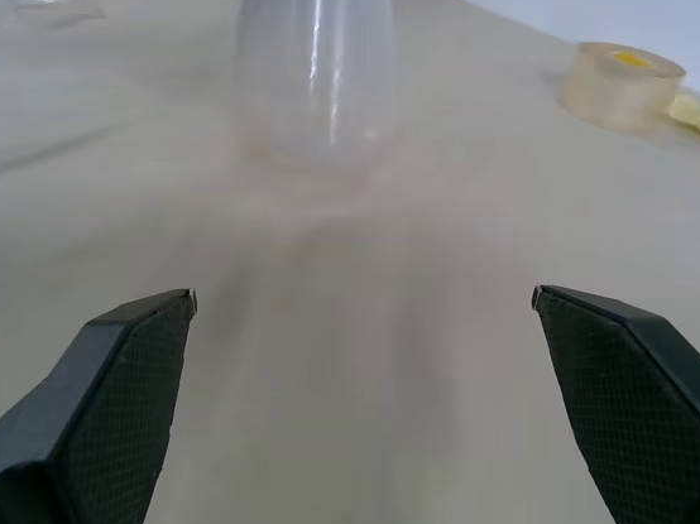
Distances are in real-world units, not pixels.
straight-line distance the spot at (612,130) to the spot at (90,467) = 19in.
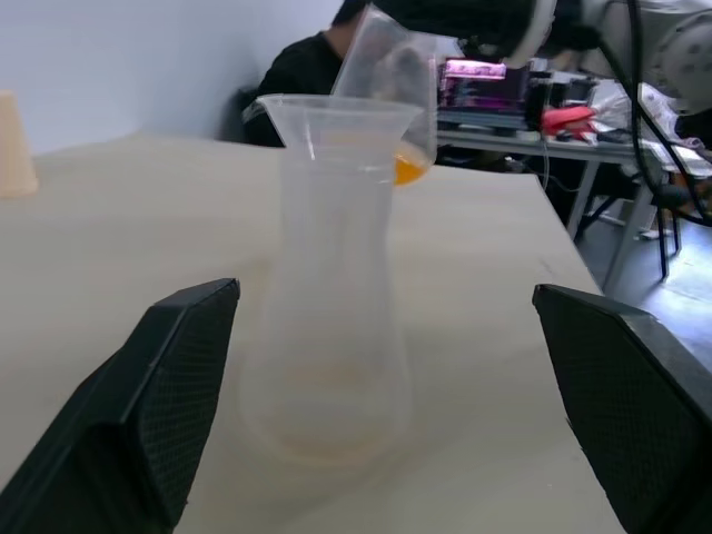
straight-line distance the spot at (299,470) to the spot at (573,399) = 5in.
